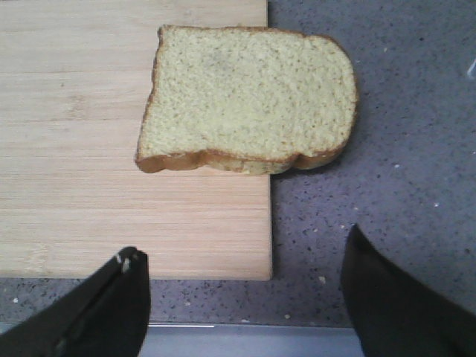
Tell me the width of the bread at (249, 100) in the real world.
Around 13.9cm across.
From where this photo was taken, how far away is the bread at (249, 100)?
Roughly 24.4cm from the viewpoint.
